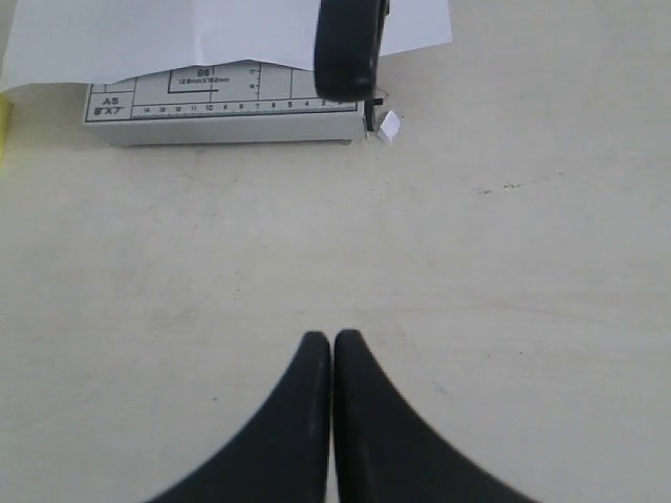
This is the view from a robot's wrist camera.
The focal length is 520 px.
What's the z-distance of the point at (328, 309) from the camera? Maybe 30.9cm.
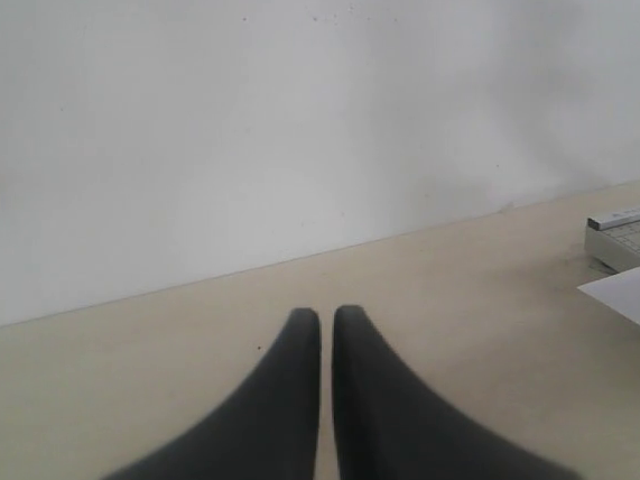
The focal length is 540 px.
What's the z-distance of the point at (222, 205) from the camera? Maybe 65.3cm.
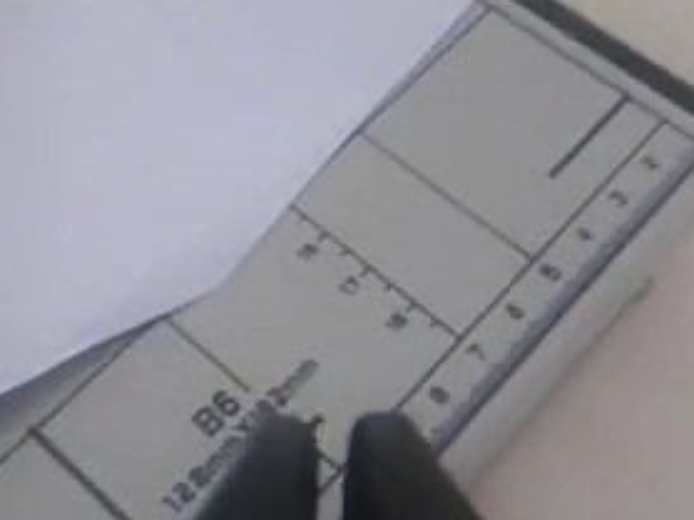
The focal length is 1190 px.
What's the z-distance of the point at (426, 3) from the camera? Maybe 23.2cm.
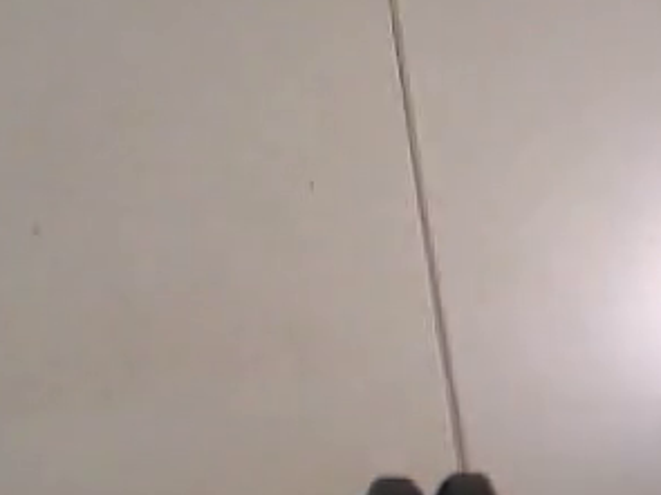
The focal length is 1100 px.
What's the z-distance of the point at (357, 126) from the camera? Maybe 42.2cm.
